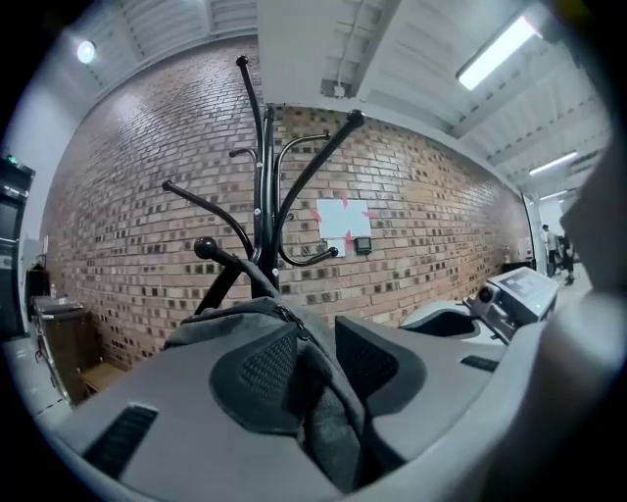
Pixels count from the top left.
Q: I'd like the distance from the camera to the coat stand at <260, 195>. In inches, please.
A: 9.2
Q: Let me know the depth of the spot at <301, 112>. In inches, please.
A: 32.7
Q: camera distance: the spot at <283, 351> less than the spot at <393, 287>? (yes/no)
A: yes
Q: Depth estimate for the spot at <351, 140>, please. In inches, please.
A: 34.0
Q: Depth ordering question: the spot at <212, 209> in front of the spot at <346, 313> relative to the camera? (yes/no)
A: yes
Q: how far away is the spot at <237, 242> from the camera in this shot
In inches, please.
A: 26.6
